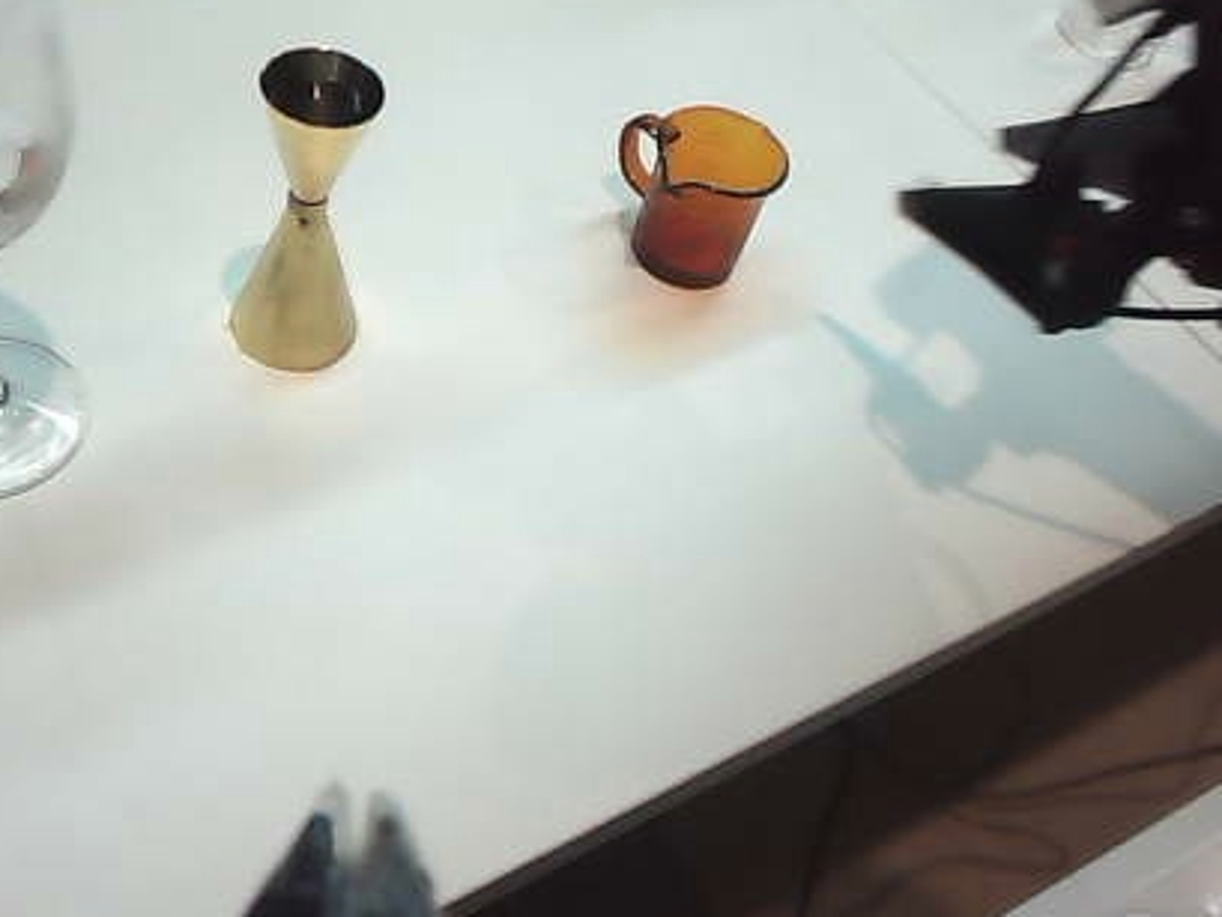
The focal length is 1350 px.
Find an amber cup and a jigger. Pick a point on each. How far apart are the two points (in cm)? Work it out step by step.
Amber cup: at (712, 177), depth ≈ 57.8 cm
Jigger: at (294, 318), depth ≈ 53.2 cm
Gap in the image plane ≈ 18.2 cm
Depth gap = 57.8 − 53.2 = 4.6 cm
Total distance = √(gap in the image plane² + depth gap²) = √(18.2² + 4.6²) = 18.8 cm
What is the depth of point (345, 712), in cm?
45.1
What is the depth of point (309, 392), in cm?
53.7
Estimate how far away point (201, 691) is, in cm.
44.7
